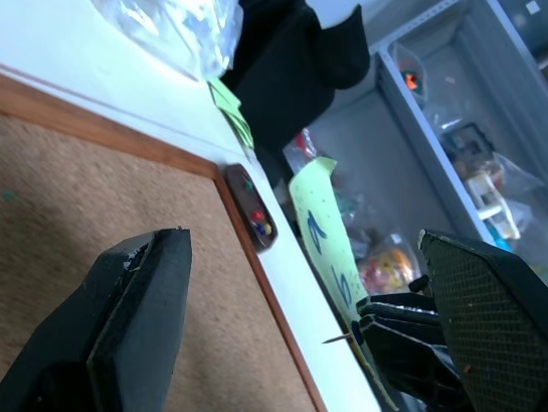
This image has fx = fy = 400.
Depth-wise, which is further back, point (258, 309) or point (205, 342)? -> point (258, 309)
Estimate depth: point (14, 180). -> 0.138 meters
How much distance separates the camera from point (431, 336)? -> 0.118 meters
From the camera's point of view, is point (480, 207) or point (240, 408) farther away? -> point (480, 207)
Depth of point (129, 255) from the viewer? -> 0.074 meters
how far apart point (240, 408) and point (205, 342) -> 0.040 meters
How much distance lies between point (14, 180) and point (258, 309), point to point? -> 0.209 meters
